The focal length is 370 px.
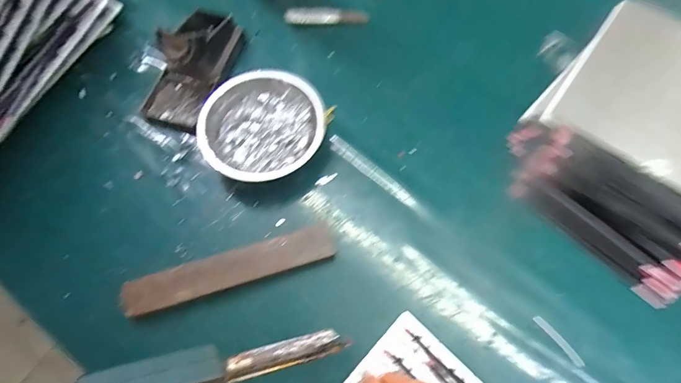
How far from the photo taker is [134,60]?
1.601 feet

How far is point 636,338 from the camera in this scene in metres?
0.342

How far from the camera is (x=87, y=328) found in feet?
1.110

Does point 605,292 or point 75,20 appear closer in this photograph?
point 605,292

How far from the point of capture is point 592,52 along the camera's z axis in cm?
41.7

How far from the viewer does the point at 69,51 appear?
46.4 cm

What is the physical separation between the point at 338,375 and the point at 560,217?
26.9cm

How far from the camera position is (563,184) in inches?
14.54

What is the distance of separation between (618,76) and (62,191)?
65.5 centimetres

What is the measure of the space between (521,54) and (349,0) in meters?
0.238

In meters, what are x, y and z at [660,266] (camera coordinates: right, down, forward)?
(0.302, 0.071, 0.349)

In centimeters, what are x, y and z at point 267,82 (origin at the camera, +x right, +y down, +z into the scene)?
(-8.2, -12.2, 41.4)

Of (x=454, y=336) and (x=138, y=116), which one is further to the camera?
(x=138, y=116)

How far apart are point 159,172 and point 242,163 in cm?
9.5

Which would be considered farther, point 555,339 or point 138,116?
point 138,116

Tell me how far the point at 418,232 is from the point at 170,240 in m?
0.259

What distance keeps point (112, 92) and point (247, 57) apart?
17.3 cm

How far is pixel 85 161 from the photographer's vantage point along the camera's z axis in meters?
0.458

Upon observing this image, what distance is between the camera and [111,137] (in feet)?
1.457

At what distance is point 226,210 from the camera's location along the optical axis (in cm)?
38.5

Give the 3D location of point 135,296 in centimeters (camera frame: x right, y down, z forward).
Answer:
(-19.4, 10.0, 35.0)
